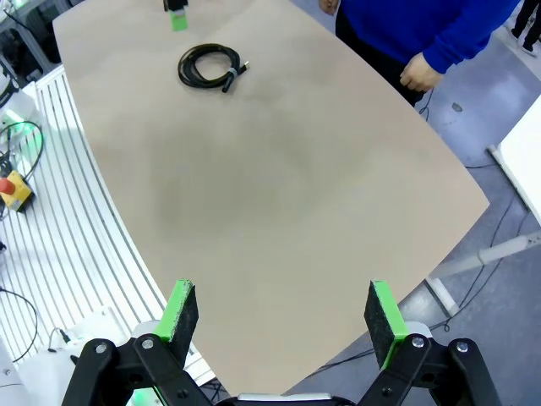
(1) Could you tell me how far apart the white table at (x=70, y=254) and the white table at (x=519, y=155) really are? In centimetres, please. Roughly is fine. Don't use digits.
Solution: one hundred ten centimetres
